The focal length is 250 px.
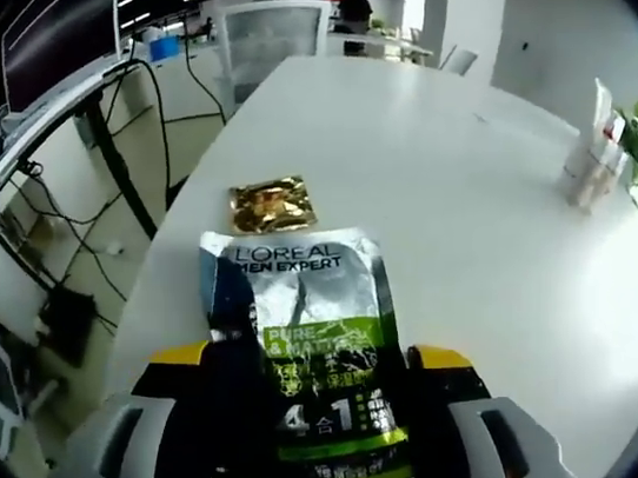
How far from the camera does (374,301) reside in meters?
0.136

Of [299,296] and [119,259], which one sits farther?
[119,259]

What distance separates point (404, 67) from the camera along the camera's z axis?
652 mm

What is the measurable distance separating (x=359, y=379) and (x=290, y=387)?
1.32 inches

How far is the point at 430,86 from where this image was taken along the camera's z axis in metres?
0.494

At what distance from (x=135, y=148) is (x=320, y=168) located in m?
2.509

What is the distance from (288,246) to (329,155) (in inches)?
4.74

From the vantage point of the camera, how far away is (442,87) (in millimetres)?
505

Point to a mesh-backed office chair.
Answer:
[274,31]

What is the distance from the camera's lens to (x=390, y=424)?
9.0 cm

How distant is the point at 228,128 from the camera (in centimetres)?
28.9

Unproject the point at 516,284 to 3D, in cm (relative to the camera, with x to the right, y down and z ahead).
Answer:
(14.9, 3.5, 14.3)

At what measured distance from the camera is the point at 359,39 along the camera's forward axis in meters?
1.717

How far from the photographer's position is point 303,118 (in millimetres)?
304

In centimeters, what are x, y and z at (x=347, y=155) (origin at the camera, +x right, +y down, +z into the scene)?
(2.9, -8.3, 24.1)

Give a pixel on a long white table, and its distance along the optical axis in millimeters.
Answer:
(486,190), 214 millimeters
